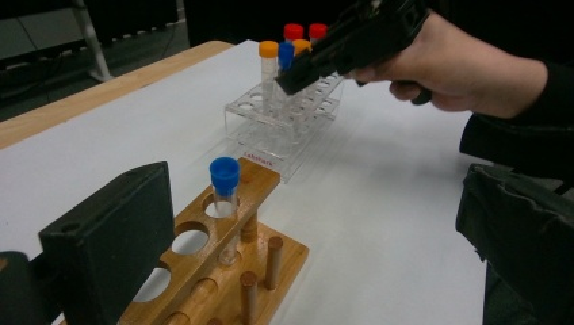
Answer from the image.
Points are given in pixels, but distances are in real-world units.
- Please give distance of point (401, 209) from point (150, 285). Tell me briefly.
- Close to 24.6 centimetres.
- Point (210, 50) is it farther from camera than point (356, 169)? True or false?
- true
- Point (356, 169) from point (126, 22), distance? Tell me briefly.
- 235.7 centimetres
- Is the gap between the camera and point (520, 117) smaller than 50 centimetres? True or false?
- true
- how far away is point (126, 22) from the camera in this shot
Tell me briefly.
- Maybe 208.7 centimetres.
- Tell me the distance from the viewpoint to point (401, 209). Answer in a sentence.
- Point (401, 209) sits about 31.0 centimetres away.
